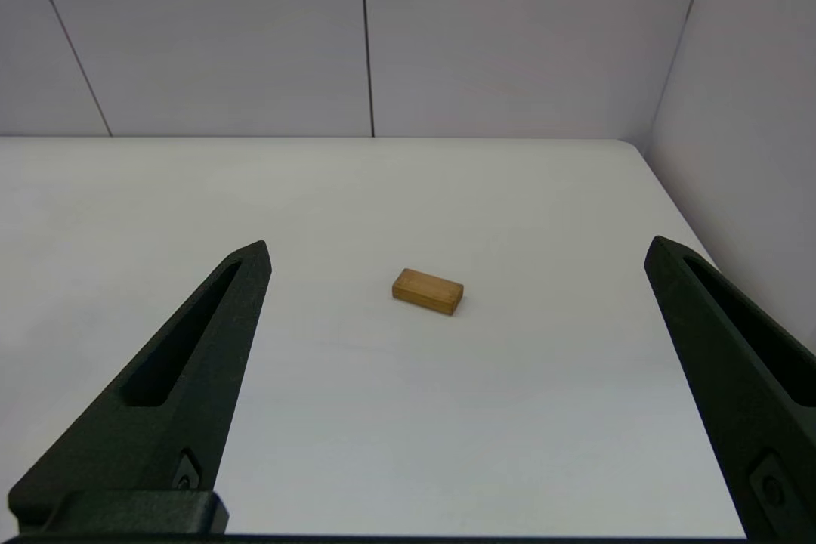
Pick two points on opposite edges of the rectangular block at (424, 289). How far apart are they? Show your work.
Physical size ≈ 6.3 cm
Endpoints: (395, 280), (460, 301)
Size in the image = √((460 - 395)² + (301 - 280)²) = 68 px
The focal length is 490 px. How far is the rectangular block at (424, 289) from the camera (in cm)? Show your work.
Depth = focal length · physical size / size in the image = 490 · 6.3 / 68 = 45.4 cm
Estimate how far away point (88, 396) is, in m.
0.371
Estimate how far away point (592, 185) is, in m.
0.607
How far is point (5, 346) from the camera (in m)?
0.412
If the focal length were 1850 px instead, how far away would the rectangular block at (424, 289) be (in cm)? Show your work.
Depth = focal length · physical size / size in the image = 1850 · 6.3 / 68 = 171.4 cm
